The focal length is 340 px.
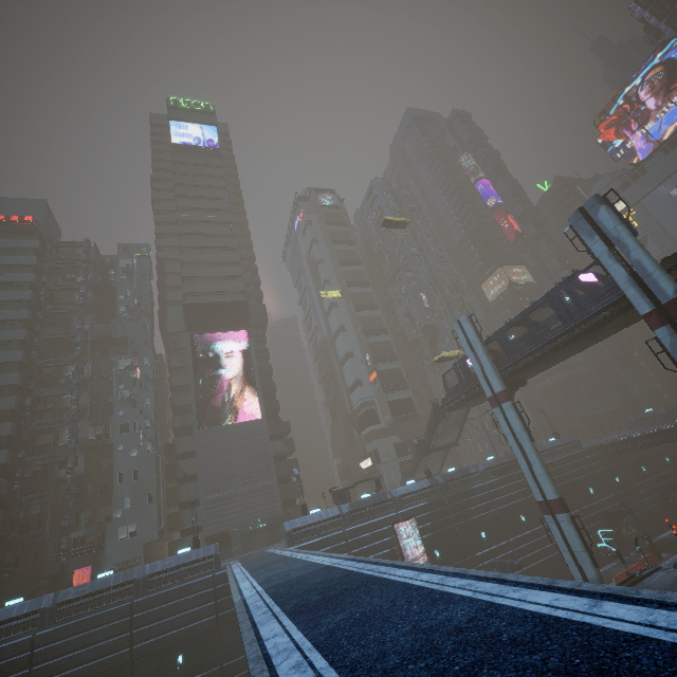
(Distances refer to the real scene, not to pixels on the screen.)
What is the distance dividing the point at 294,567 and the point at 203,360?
5678 cm

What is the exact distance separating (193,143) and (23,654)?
73.0 metres

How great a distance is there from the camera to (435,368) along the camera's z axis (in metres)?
76.6

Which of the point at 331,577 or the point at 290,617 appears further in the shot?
the point at 331,577

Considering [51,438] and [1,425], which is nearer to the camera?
[1,425]

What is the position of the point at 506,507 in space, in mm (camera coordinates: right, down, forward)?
(19317, 19439, 39000)

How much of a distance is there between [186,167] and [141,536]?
5962 cm

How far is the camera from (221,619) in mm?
27141

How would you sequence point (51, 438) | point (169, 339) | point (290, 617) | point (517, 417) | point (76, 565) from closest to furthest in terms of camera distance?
point (290, 617) < point (517, 417) < point (76, 565) < point (51, 438) < point (169, 339)

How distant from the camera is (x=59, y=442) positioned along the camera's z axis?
132 ft

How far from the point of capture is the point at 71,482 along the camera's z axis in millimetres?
37062

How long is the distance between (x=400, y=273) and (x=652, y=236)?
53694 mm

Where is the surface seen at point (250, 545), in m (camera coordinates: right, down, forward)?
(-10.34, 24.21, 39.62)

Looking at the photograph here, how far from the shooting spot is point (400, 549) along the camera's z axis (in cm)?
3312

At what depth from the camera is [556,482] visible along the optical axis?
42594 millimetres

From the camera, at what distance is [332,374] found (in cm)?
7512

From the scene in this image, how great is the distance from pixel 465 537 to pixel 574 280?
28.0m

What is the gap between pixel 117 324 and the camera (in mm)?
49219

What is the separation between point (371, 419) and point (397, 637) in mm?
57349

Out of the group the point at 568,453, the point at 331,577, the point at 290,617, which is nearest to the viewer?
the point at 290,617

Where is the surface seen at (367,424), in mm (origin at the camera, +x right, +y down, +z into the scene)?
(5366, 15902, 62438)

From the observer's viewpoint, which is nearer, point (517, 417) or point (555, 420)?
point (517, 417)

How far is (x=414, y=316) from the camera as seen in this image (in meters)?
74.4
